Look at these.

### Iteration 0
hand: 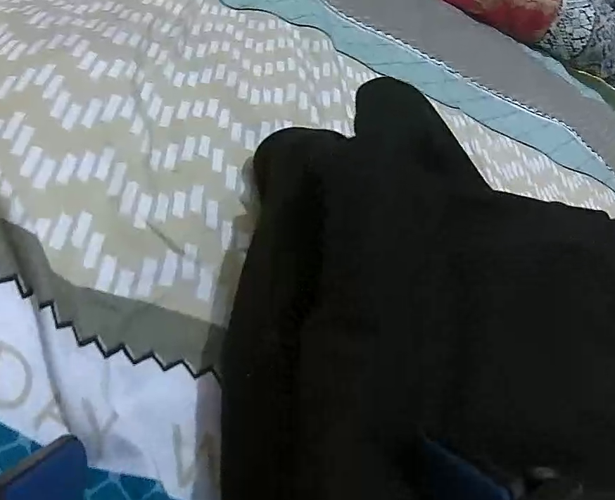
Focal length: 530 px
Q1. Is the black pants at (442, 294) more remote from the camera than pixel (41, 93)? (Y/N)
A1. N.

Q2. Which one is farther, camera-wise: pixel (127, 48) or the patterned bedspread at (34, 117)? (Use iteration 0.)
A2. Pixel (127, 48), by depth.

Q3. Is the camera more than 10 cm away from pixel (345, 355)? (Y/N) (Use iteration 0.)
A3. Y.


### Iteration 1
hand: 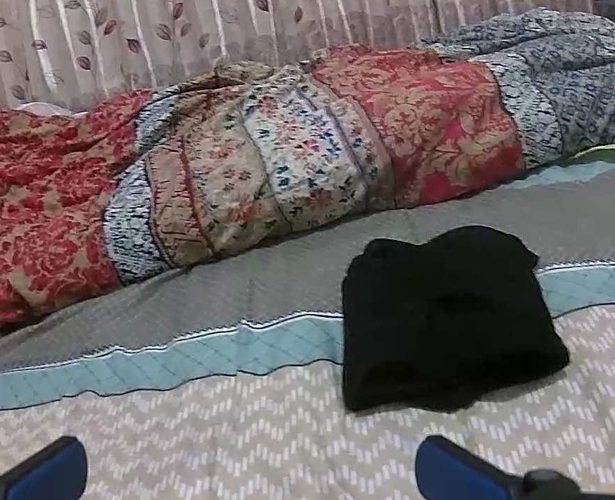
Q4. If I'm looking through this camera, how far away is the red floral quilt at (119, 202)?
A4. It's about 77.8 cm away.

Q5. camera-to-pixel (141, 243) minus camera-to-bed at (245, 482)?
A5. The gap is 32.8 cm.

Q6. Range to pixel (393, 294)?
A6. Around 49.7 cm.

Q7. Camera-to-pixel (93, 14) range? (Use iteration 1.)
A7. 117.0 cm, roughly.

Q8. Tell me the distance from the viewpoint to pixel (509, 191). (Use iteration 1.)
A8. Somewhere near 73.5 cm.

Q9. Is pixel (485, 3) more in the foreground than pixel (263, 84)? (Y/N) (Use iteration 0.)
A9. N.

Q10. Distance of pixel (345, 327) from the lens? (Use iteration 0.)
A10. I'd say 13.7 cm.

